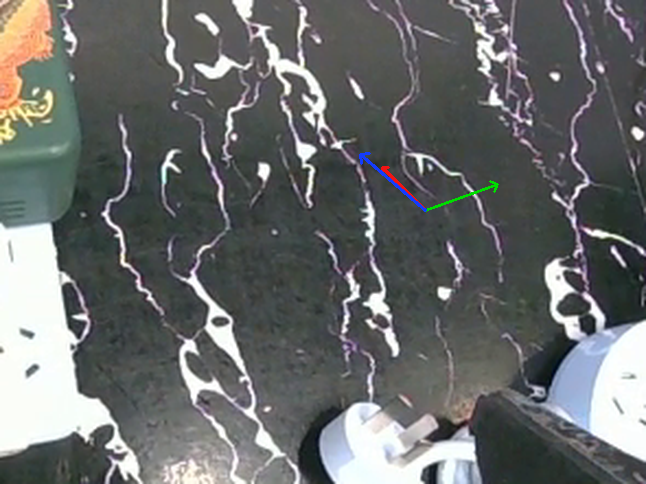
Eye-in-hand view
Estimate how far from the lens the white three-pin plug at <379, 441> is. 30.8cm
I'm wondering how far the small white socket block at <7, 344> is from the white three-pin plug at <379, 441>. 14.5cm
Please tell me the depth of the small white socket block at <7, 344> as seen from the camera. 21.7cm
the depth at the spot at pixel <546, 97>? 41.1cm
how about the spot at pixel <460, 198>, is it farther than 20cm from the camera yes
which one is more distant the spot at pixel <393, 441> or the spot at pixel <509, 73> the spot at pixel <509, 73>
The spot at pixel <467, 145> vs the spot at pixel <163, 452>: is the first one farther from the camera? yes
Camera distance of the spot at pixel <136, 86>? 34.2cm
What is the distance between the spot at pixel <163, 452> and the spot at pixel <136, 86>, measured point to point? 14.5cm
